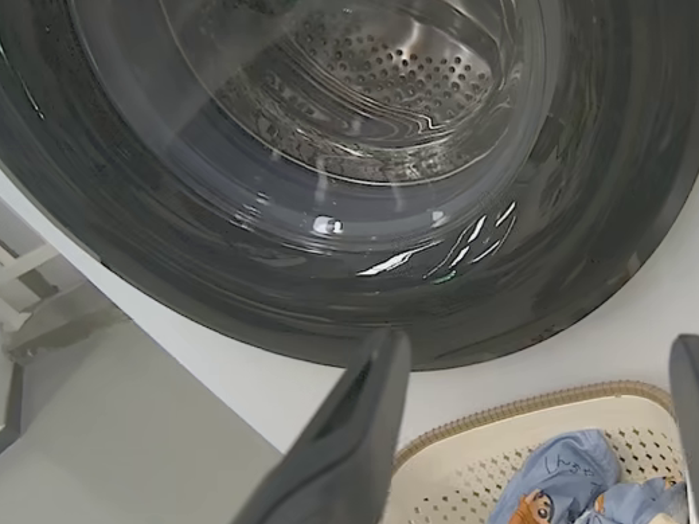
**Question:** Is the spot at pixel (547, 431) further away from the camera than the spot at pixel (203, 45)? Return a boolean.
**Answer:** true

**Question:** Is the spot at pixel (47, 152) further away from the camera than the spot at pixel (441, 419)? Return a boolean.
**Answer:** false

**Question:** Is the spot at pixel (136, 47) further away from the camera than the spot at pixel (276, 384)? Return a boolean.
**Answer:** false

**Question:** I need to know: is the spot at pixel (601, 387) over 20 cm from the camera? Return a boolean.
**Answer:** true

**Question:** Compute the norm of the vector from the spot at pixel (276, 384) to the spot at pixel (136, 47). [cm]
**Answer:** about 25.9 cm

